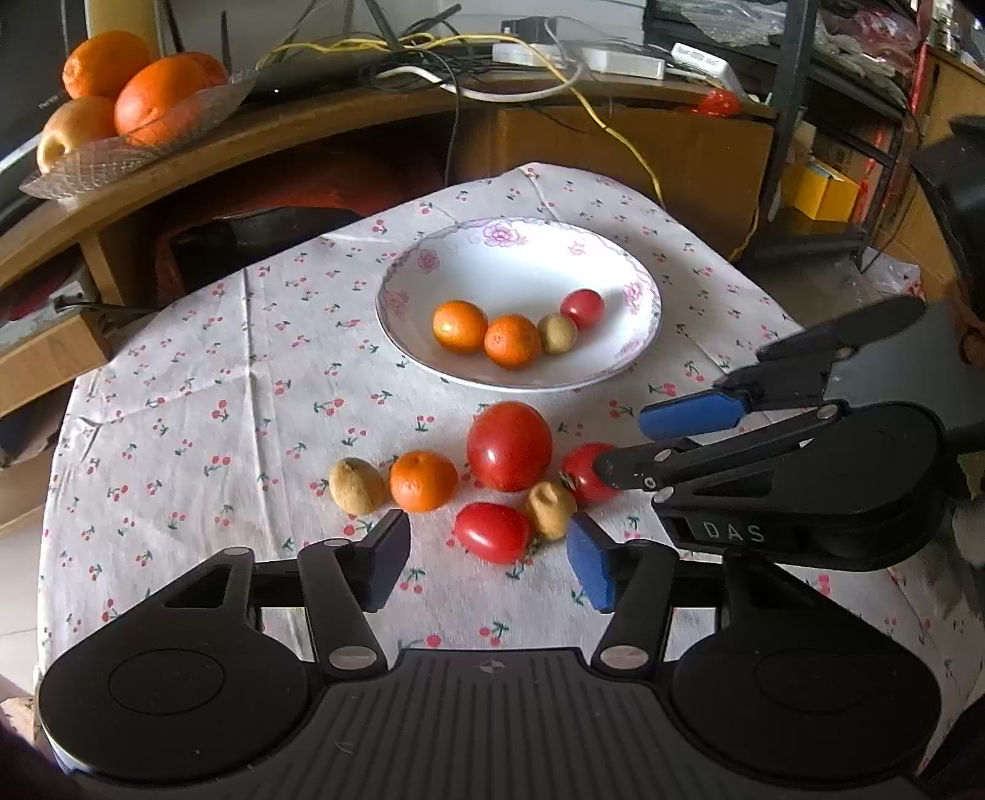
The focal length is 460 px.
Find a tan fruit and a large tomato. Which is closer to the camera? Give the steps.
Tan fruit: at (558, 333), depth ≈ 26.6 cm
Large tomato: at (508, 447), depth ≈ 20.3 cm
Comparison: 20.3 < 26.6
Closer: large tomato
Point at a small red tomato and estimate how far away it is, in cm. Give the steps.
Location: (582, 308)
Endpoints: (570, 293), (599, 322)
Span in the image = √((599 − 570)² + (322 − 293)²) = 41 px
Physical span ≈ 2.6 cm
Depth = focal length × physical span ÷ span in the image = 460 × 2.6 ÷ 41 = 29.2 cm
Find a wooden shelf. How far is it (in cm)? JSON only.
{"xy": [370, 117], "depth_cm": 32.8}
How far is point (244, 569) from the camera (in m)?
0.082
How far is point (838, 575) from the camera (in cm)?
18.8
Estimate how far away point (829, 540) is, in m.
0.079
